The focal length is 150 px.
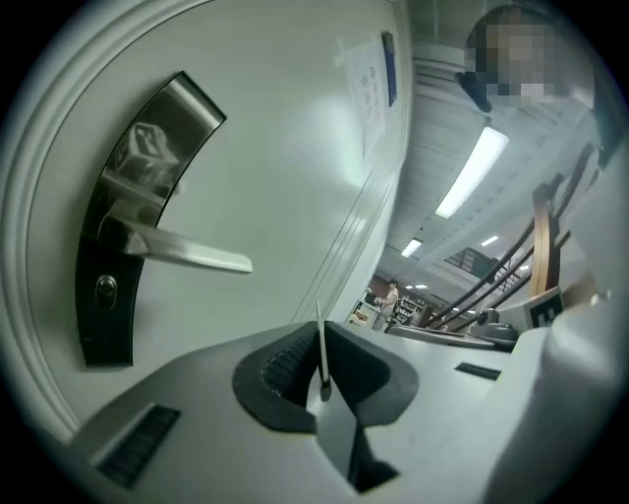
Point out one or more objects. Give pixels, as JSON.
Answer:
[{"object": "keyhole", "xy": [105, 286]}, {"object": "key", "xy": [321, 340]}]

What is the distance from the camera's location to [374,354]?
6.2cm

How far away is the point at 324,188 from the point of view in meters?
0.33

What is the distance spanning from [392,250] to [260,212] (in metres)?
4.84

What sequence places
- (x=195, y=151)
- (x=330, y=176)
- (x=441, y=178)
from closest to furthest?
(x=195, y=151) → (x=330, y=176) → (x=441, y=178)

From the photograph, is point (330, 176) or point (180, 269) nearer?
point (180, 269)

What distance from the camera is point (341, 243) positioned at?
0.59m

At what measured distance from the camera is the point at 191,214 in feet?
0.43

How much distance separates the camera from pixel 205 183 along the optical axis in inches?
5.12

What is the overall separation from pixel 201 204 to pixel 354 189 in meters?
0.44

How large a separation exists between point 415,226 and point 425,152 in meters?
1.75

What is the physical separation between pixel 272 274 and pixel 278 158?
214mm

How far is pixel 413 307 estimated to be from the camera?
4.30 metres

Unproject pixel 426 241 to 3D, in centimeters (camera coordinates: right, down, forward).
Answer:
(242.6, -18.7, 286.2)

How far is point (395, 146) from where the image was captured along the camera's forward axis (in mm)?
712

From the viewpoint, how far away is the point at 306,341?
0.09 metres

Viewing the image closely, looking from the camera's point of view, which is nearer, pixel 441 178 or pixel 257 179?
pixel 257 179

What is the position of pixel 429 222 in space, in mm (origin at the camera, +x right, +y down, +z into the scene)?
(2001, -480, 2233)
